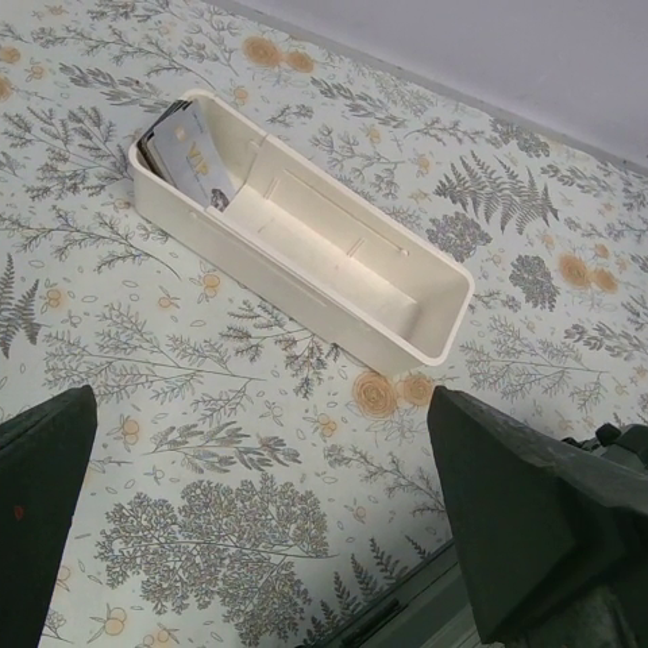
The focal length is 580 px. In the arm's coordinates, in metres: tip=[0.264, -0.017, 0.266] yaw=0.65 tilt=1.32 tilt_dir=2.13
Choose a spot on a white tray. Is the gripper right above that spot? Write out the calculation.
White tray: at (301, 239)
Where the gripper would land: (141, 521)
Error right in the picture ~ 0.110 m
Error up in the picture ~ 0.232 m
Picture right, in the arm's axes = (cos(yaw), sin(yaw)) = (cos(0.65), sin(0.65)) = (0.796, 0.605)
Picture up, in the arm's axes = (-sin(yaw), cos(yaw)) = (-0.605, 0.796)
Move = error right * picture right + error up * picture up = 0.110 * (0.796, 0.605) + 0.232 * (-0.605, 0.796) = (-0.053, 0.251) m
Goal = tip + move = (0.264, -0.017) + (-0.053, 0.251) = (0.211, 0.234) m
Distance to move = sqrt((-0.053)**2 + 0.251**2) = 0.257 m
Lined up (within 0.02 m)? 0.257 >= 0.02, so no
